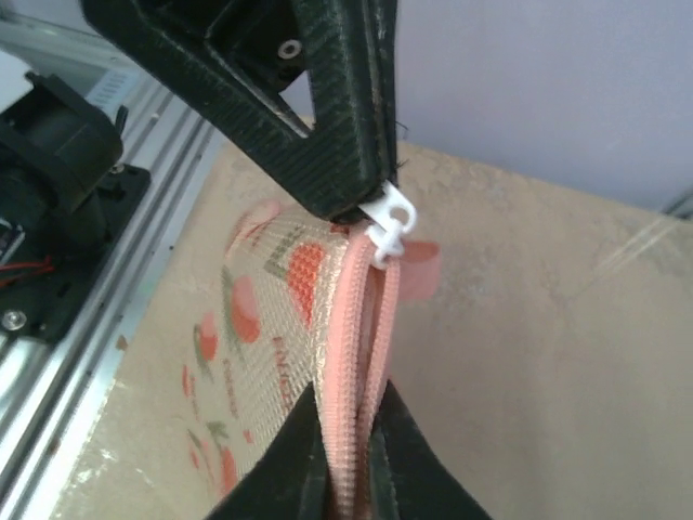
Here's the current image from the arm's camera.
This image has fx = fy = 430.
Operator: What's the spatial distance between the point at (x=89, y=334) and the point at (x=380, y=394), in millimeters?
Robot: 361mm.
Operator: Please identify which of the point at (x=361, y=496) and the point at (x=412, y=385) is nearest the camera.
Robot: The point at (x=361, y=496).
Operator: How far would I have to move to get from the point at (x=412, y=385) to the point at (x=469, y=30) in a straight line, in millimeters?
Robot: 407mm.
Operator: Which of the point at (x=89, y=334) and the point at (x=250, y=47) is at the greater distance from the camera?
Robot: The point at (x=89, y=334).
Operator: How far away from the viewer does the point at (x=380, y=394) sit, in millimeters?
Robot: 80mm.
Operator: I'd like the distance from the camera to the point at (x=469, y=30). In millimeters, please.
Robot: 494mm.
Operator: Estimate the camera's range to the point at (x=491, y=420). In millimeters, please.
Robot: 384mm.
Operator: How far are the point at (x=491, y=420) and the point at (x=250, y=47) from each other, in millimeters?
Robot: 376mm.
